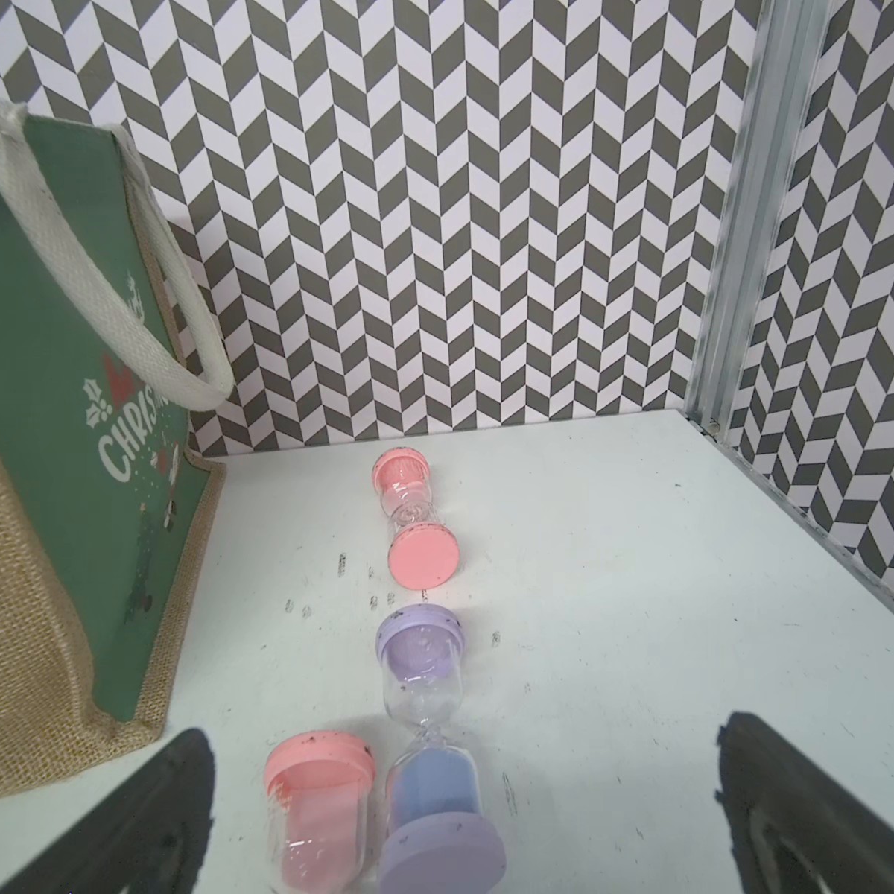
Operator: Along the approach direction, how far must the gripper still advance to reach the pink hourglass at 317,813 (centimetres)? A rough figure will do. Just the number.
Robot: 5
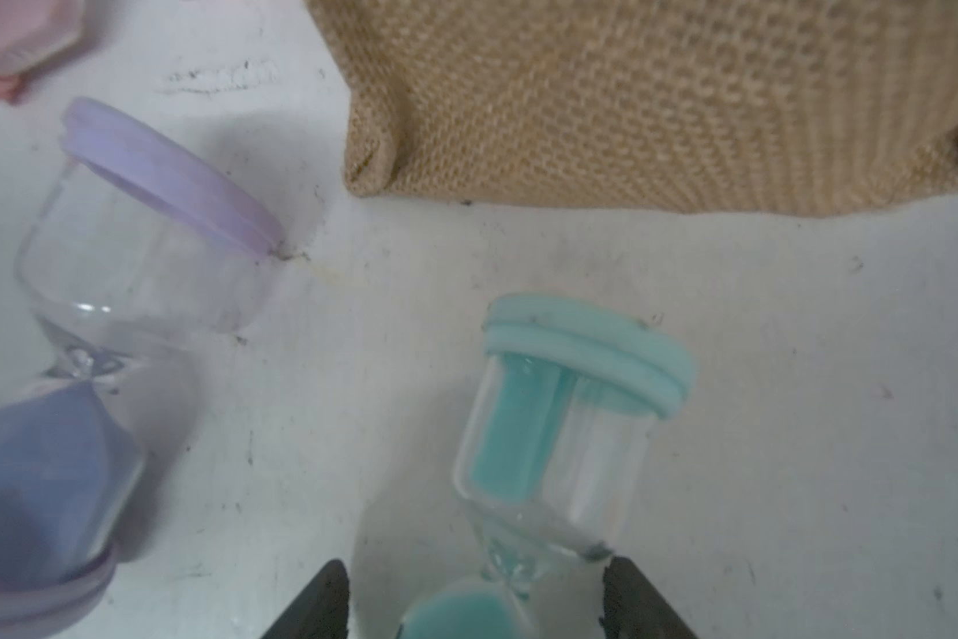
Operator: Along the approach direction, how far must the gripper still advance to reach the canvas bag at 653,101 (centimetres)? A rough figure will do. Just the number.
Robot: 2
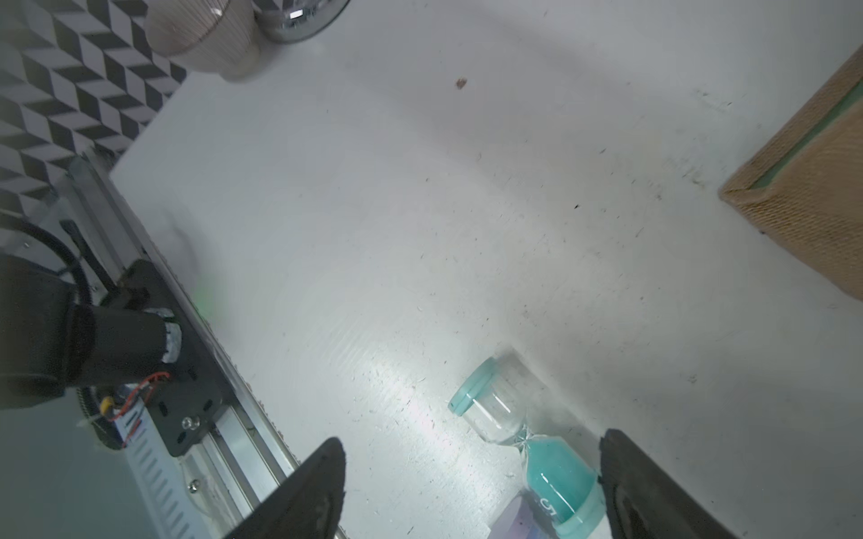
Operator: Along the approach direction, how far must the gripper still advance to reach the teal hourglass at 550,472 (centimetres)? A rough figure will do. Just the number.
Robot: 5
